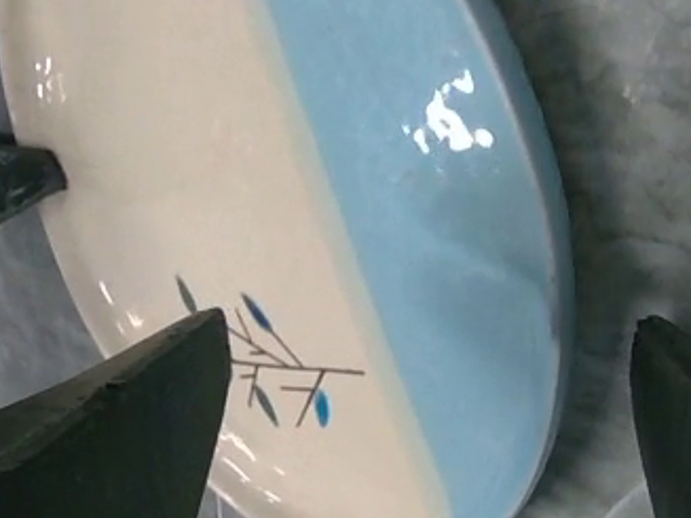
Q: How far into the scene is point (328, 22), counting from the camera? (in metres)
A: Roughly 0.172 metres
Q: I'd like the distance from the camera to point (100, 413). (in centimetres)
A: Roughly 10.3 centimetres
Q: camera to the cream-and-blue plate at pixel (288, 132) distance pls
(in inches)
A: Roughly 7.6 inches
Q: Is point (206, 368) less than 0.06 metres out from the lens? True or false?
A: False
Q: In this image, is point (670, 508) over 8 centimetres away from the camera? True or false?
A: True
